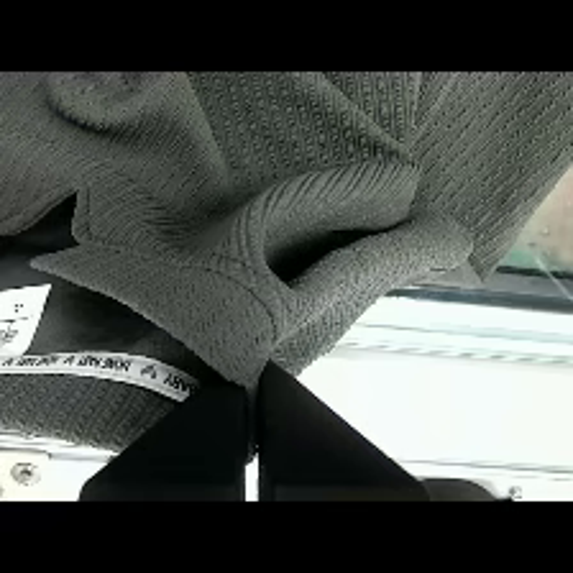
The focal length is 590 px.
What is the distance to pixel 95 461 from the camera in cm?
39.6

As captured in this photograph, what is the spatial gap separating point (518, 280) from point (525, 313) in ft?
0.083

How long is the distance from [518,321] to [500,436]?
8.9 cm

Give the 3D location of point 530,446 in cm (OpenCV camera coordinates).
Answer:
(19.4, 8.8, 40.4)

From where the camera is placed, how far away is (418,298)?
35.2cm

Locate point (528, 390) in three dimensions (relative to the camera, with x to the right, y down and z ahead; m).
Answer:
(0.183, 0.047, 0.384)

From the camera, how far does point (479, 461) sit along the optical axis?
407 mm

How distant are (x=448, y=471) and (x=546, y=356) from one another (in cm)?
10.3

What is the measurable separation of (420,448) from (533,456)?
0.080 metres

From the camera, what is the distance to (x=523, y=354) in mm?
372

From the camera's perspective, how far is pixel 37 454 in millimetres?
392

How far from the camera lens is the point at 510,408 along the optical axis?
39.1 cm

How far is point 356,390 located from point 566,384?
0.136 meters

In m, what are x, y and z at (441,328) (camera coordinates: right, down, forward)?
(0.119, 0.007, 0.363)

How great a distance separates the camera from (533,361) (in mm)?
375

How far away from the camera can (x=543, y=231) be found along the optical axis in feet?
1.072

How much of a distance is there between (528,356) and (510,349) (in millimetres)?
14

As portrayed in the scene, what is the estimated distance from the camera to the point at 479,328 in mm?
363
